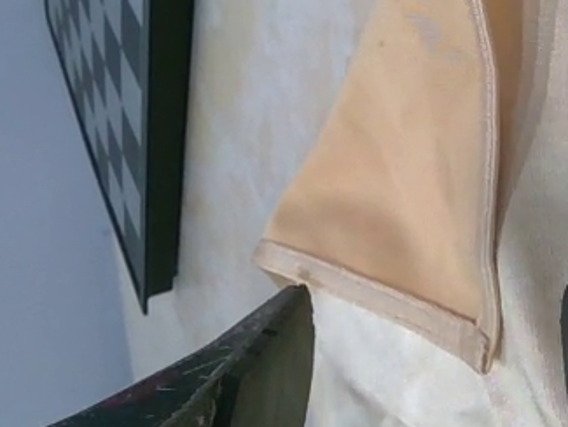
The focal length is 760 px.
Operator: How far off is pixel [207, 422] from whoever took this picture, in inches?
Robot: 3.5 inches
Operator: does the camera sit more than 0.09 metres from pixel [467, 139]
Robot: yes
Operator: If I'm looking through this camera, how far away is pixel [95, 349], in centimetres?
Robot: 78.4 centimetres
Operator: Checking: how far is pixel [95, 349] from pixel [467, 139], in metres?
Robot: 0.672 metres
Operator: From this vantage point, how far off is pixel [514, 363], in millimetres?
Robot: 165 millimetres
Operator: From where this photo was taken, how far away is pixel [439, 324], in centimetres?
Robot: 19.1 centimetres
